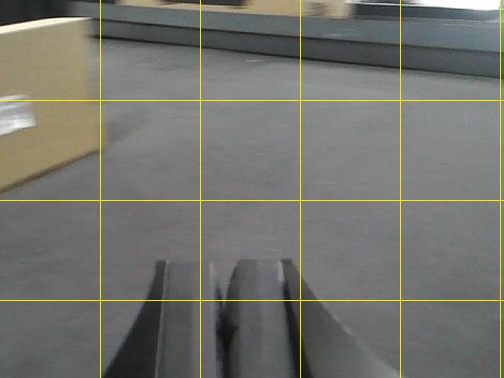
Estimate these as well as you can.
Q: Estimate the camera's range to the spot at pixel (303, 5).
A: 1.220 m
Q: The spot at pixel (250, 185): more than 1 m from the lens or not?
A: Nope
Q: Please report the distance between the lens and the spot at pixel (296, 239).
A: 0.441 m
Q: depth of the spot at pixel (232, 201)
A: 0.503 m
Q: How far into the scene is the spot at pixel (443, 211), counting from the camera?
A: 0.481 m
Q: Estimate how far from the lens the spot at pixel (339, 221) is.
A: 0.469 m
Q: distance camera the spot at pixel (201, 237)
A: 0.446 m
